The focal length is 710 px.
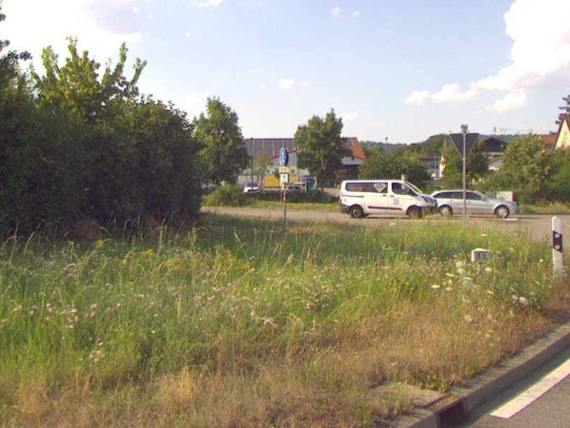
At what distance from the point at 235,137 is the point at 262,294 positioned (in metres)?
59.5

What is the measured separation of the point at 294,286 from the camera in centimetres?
672

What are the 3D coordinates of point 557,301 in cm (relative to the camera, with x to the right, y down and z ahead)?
(305, 94, 877)

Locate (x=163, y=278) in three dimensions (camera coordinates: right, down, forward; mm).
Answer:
(-1311, 661, 7474)

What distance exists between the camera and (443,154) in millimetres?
71602

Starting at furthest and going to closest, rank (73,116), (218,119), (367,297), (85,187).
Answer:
(218,119) > (73,116) > (85,187) > (367,297)

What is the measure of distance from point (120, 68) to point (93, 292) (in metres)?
14.8

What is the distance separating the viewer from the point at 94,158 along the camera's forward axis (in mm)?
17267

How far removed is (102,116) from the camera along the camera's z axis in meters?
20.2

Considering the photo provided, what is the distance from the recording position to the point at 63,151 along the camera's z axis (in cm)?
1579

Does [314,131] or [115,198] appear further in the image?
[314,131]

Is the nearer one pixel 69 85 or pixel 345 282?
pixel 345 282

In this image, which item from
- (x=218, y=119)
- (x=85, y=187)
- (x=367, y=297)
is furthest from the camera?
(x=218, y=119)

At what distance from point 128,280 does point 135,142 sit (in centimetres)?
1183

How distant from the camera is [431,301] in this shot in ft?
28.0

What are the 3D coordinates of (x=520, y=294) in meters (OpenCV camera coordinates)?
(2.52, 0.83, 8.31)

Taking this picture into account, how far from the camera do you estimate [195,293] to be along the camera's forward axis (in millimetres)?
6869

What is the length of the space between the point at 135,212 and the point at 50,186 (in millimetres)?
3158

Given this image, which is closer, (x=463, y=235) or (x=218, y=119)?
(x=463, y=235)

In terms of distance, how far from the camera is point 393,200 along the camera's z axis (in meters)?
37.4

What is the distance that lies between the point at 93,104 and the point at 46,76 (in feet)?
5.12

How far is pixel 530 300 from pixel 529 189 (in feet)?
176

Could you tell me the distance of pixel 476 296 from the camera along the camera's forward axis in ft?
24.6
